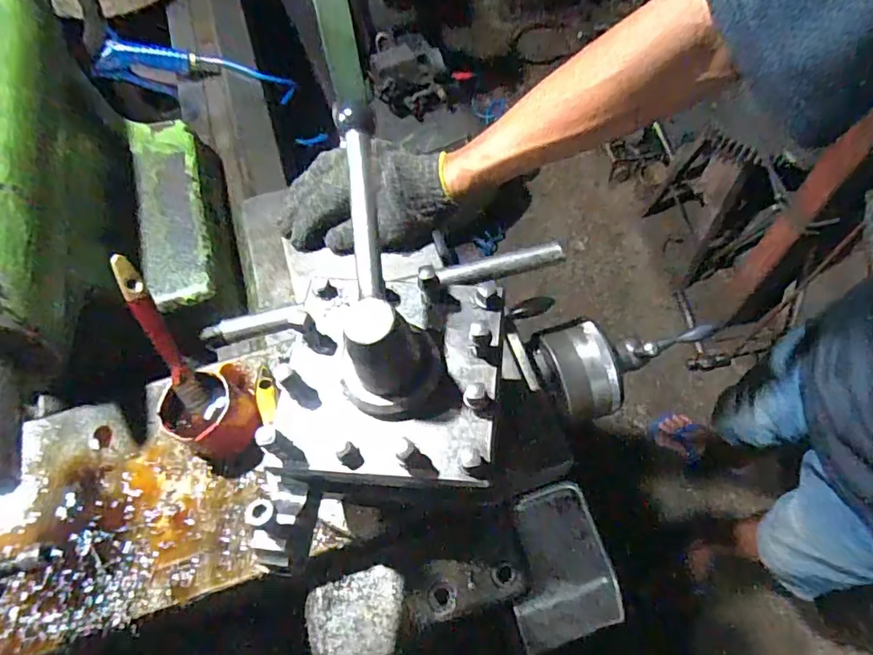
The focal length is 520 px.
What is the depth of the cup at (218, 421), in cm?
46.4
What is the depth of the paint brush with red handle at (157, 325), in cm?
41.4
